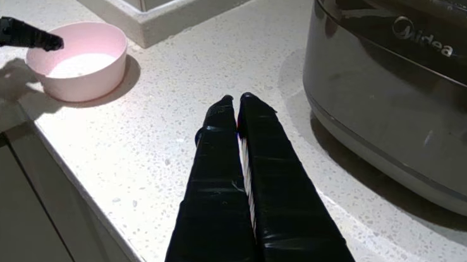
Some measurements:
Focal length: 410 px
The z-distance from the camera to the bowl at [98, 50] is 54.8 centimeters.
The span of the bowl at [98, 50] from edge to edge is 12.0 centimeters.
